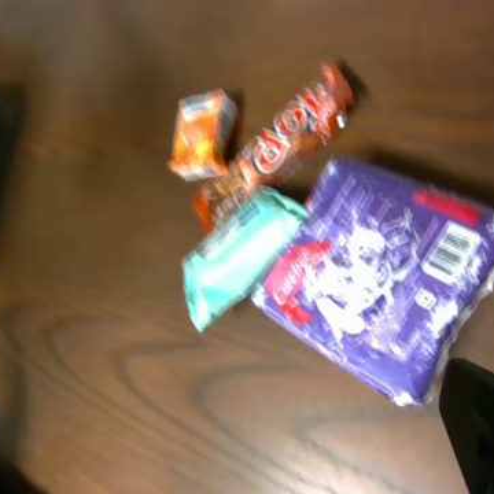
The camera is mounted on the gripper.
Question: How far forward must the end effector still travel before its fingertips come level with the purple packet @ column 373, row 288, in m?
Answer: Roughly 0.164 m.

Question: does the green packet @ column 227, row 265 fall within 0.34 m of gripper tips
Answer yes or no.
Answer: Yes.

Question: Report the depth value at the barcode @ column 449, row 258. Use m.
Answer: The barcode @ column 449, row 258 sits about 0.252 m away.

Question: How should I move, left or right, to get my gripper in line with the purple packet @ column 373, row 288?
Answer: Hmm, right.

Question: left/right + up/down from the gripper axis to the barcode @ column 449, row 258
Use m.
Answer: In the gripper's frame, pointing the fingers straight at the barcode @ column 449, row 258 calls for a shift of 0.139 m to the right and 0.040 m down.

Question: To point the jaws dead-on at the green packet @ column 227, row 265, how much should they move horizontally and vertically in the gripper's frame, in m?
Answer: To line the gripper up with the green packet @ column 227, row 265 in its own frame, it should move 0.017 m to the right and 0.088 m down.

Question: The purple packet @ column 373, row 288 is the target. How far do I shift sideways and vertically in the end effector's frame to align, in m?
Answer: Go 0.103 m to the right and 0.066 m down.

